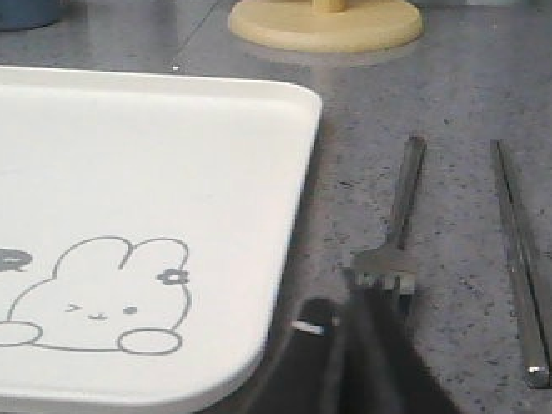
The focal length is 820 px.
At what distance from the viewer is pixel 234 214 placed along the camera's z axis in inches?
13.69

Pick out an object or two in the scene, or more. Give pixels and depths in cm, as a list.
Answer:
- fork (394,221): 33.8 cm

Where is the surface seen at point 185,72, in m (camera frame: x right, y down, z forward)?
(-0.057, -0.085, 0.519)

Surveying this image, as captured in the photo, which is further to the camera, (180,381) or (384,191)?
(384,191)

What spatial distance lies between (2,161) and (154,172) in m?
0.07

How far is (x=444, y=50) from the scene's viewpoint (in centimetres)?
55.9

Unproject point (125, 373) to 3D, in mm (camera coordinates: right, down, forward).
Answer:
(-45, 50, 260)

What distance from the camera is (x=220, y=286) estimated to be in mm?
300

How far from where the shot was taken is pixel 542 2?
68.7cm

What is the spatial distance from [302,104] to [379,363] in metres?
0.36

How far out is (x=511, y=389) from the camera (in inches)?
9.90

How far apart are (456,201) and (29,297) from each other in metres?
0.18

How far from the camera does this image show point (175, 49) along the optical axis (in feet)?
1.85

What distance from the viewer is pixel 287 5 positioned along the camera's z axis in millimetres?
629

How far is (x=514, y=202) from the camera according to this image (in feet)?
1.16

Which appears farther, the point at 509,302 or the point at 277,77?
the point at 277,77

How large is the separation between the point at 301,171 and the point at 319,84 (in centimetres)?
14.0

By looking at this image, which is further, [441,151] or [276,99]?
[276,99]
